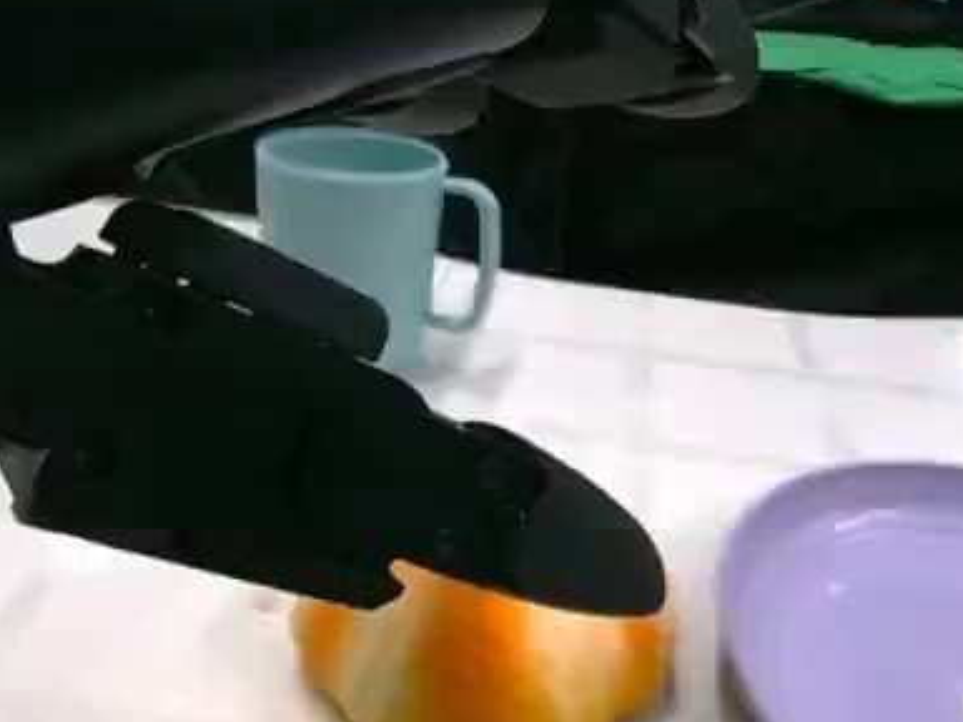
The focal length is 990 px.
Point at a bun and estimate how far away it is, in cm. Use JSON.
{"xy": [482, 673], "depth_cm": 23.8}
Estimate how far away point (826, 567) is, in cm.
33.4
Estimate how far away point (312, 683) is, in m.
0.271
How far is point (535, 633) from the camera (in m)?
0.246
